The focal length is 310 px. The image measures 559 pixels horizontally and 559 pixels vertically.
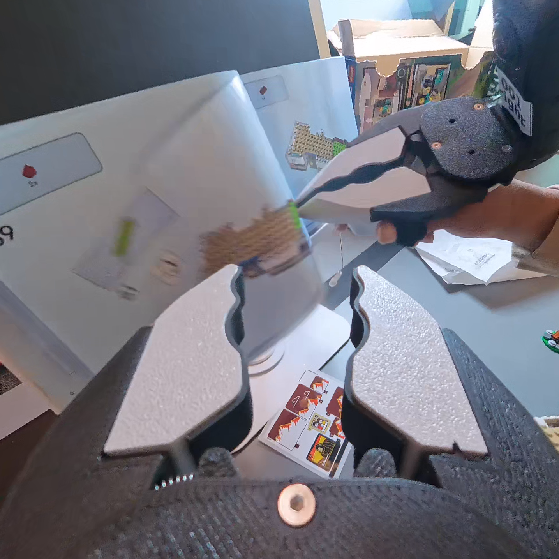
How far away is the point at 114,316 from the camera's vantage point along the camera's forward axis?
17.0 cm

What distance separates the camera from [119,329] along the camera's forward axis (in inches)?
6.80

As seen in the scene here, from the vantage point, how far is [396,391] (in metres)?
0.071

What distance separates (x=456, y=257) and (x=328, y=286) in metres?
0.194

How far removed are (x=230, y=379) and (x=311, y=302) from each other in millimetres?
165

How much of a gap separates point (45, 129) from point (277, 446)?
0.291 meters

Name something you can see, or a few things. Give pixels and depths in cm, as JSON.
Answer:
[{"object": "open cardboard box", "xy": [402, 70], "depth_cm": 45.0}, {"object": "grey table", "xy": [531, 321], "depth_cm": 38.6}, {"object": "sticker sheet", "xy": [309, 422], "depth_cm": 31.3}]

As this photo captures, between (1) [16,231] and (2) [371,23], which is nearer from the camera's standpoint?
(1) [16,231]

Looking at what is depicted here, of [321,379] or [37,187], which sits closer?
[37,187]

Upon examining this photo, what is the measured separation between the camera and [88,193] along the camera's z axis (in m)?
0.155

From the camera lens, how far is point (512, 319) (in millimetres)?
393

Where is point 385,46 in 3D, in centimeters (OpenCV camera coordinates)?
(17.0, -36.8, 50.1)

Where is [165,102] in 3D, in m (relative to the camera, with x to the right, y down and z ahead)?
(-0.058, -0.092, 0.171)

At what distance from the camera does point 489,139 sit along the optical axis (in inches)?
7.82

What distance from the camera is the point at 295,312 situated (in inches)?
8.92

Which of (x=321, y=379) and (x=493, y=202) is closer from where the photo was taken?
(x=493, y=202)

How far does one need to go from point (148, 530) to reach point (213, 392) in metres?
0.029

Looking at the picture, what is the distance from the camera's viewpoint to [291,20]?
0.875 ft
